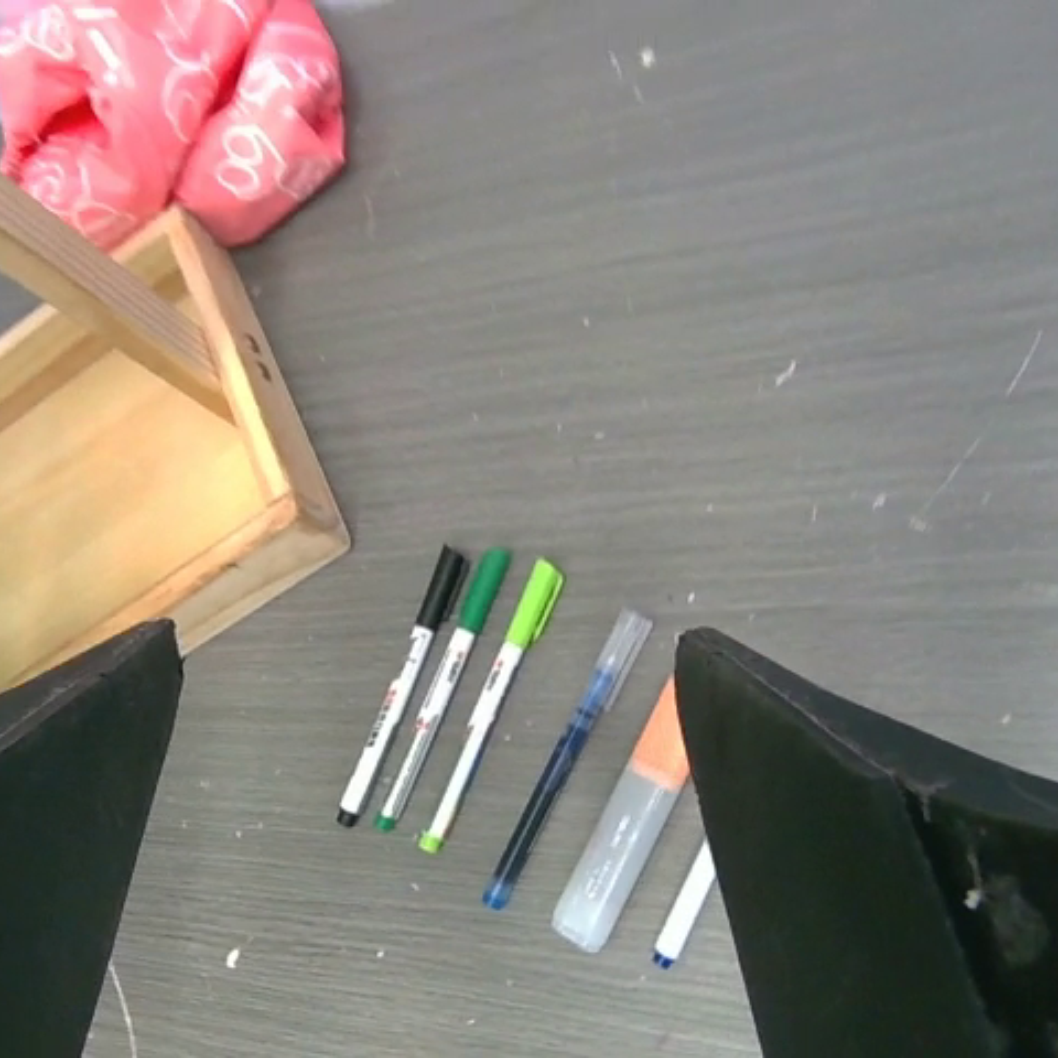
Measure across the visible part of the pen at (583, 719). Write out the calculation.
Real span ≈ 14.0 cm
Endpoints: (487, 902), (638, 616)
Span in pixels = √((638 − 487)² + (902 − 616)²) = 323 px
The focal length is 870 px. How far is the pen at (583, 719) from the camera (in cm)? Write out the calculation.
Distance from the camera = focal length × real span ÷ span in pixels = 870 × 14.0 ÷ 323 = 37.7 cm
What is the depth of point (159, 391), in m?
0.537
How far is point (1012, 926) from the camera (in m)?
0.062
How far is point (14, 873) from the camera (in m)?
0.093
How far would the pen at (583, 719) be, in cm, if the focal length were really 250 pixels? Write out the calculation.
Distance from the camera = focal length × real span ÷ span in pixels = 250 × 14.0 ÷ 323 = 10.8 cm
